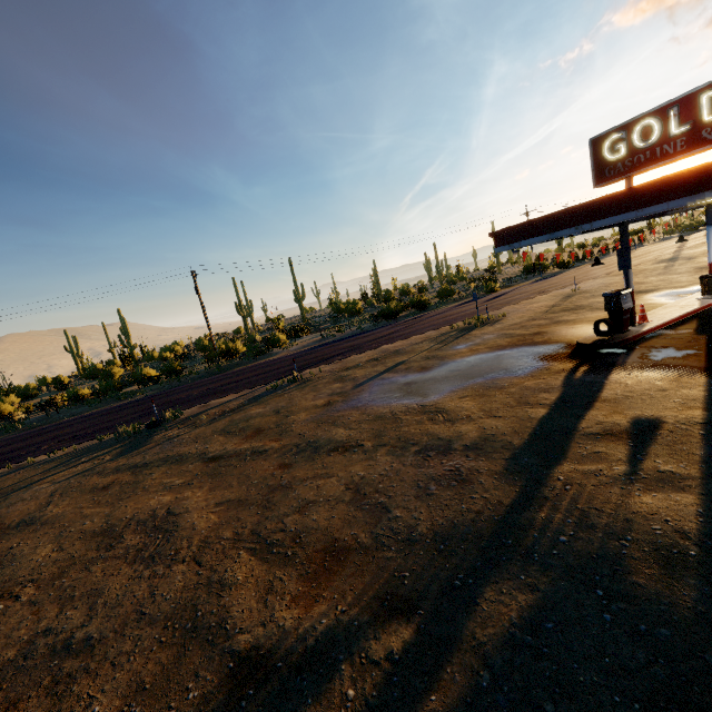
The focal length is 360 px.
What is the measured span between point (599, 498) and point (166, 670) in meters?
6.35

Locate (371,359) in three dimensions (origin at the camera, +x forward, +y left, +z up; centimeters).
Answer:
(1853, -78, -20)

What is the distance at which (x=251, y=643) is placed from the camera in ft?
14.6

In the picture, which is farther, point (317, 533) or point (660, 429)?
point (660, 429)

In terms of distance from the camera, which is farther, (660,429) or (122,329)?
(122,329)

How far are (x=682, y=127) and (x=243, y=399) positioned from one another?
695 inches

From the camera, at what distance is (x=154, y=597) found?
5.60 m

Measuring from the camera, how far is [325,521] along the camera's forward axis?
648 centimetres

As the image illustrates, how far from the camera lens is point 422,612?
4.34 metres

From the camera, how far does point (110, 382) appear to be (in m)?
27.2

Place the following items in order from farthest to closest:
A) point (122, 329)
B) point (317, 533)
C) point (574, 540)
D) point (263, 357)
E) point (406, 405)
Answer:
1. point (122, 329)
2. point (263, 357)
3. point (406, 405)
4. point (317, 533)
5. point (574, 540)

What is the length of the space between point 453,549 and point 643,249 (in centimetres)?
5413

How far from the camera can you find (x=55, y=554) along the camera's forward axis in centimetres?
753

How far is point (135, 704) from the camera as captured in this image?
4.09 metres

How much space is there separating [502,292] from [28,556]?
3645 centimetres

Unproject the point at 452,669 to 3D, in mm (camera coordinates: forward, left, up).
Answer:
(3662, -990, -3222)

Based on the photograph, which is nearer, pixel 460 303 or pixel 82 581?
pixel 82 581

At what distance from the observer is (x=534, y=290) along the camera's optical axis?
29.8 m

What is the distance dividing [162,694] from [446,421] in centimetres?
737

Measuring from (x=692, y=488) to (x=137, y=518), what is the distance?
10.5 m

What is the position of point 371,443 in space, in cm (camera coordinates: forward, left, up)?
(920, -39, -226)

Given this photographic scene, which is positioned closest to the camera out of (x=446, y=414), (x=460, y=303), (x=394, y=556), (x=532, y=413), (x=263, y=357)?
(x=394, y=556)

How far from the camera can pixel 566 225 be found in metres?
11.0
